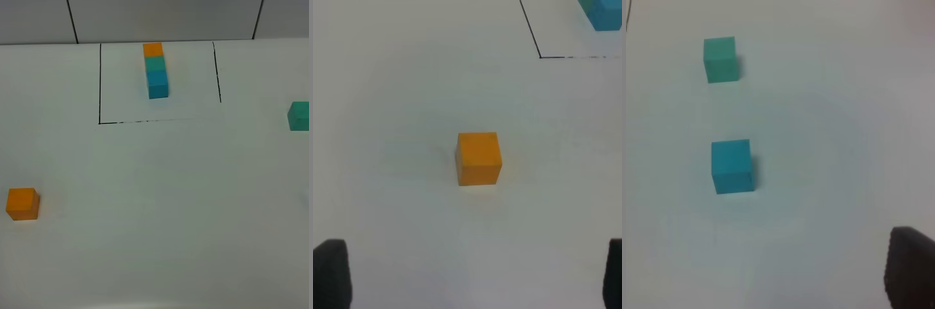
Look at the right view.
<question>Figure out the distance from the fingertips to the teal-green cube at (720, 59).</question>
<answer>approximately 39.4 cm</answer>
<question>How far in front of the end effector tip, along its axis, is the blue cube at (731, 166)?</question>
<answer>approximately 25.0 cm</answer>
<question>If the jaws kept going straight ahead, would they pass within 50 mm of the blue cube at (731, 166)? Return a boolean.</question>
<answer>false</answer>
